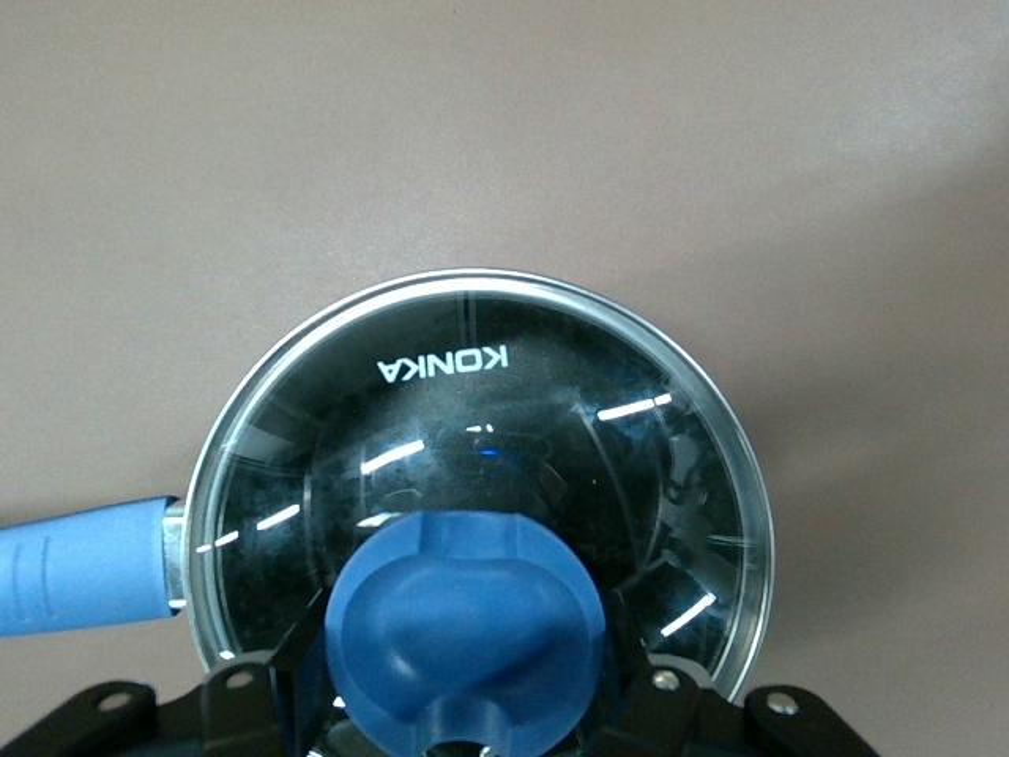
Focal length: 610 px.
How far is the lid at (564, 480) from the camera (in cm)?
17.0
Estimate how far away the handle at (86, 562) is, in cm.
21.8
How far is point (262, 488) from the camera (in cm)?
17.2
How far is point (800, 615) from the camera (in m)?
0.270
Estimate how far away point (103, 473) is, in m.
0.266
